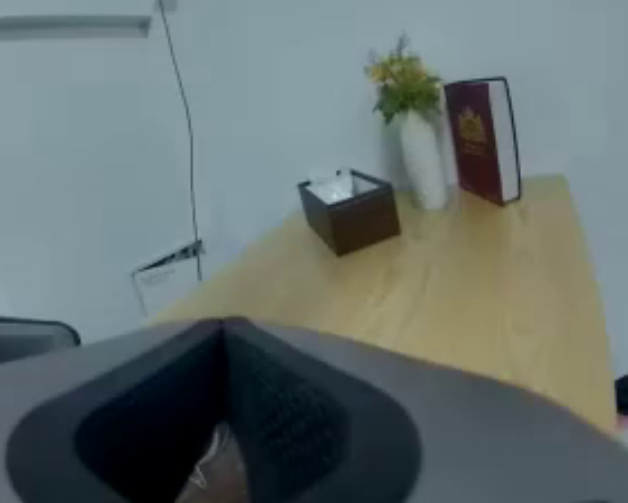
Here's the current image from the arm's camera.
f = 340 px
farther object (the point at x=312, y=32 | the point at x=178, y=21) - the point at x=178, y=21
the point at x=37, y=48 distance to camera - 596mm
the point at x=355, y=16 z-depth - 682mm
the point at x=37, y=48 distance from the point at x=178, y=21 - 505mm
camera depth of the point at x=501, y=191 - 603mm
far object the point at x=281, y=369 vs the point at x=167, y=77 - the point at x=167, y=77
dist the point at x=312, y=32 to the point at x=167, y=77 - 558mm
